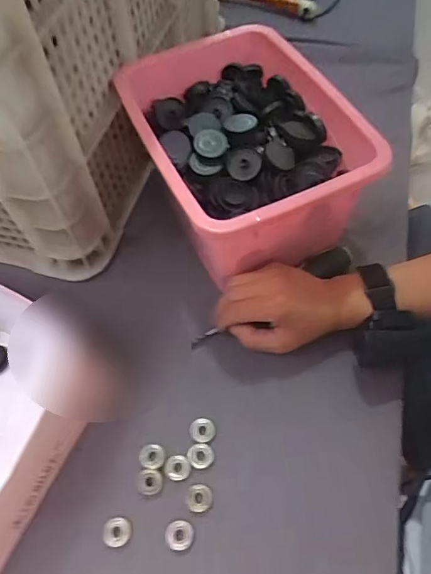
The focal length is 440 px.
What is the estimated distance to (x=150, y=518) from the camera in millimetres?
369

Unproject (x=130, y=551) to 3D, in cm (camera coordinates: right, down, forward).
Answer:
(-6.8, 21.4, 35.8)

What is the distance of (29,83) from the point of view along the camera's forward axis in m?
0.34

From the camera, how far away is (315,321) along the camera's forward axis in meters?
0.41

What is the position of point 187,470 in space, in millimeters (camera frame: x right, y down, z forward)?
(-24, 160, 387)

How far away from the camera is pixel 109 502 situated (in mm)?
375

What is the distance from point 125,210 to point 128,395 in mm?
229

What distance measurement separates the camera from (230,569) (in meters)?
0.35

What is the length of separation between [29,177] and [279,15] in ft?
1.64

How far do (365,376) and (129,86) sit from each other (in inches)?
14.93

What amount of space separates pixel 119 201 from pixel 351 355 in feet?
1.05

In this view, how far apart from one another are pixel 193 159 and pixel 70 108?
0.12m

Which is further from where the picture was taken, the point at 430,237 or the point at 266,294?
the point at 430,237

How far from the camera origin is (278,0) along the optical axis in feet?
2.19

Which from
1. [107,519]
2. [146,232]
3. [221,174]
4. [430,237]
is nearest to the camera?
[107,519]

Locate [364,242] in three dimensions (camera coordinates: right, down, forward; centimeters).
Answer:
(16.8, -5.0, 49.9)

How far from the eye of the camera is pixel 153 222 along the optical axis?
0.52 metres

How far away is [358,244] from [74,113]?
12.81 inches

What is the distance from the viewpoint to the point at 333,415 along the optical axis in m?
0.41

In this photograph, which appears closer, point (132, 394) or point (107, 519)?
point (107, 519)

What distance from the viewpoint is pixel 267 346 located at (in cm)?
41.6

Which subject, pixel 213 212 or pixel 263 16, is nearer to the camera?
pixel 213 212

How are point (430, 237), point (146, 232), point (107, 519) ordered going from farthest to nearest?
1. point (430, 237)
2. point (146, 232)
3. point (107, 519)
